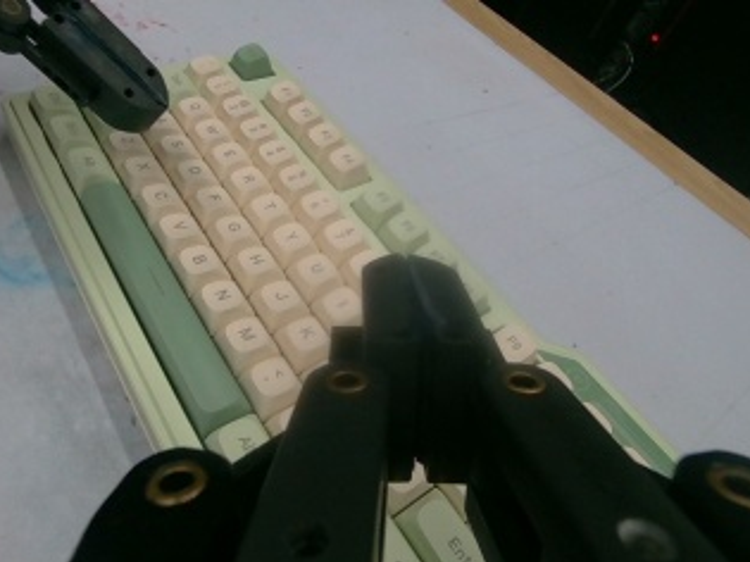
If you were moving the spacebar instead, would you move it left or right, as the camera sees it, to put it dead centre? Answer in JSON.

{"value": "right"}

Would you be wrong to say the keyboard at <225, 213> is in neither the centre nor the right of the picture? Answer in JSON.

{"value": "no"}

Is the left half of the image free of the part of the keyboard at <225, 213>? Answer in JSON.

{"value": "no"}

